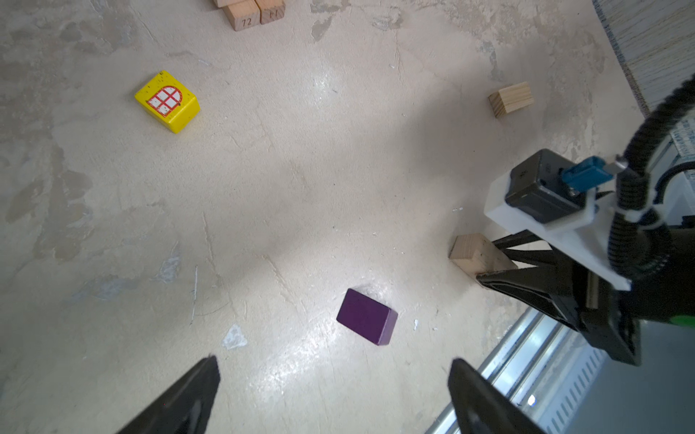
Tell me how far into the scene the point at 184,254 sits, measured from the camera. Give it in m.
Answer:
I'd estimate 0.188 m.
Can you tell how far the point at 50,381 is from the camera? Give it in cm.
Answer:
The depth is 15.6 cm.
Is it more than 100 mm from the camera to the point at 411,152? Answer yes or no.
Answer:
Yes
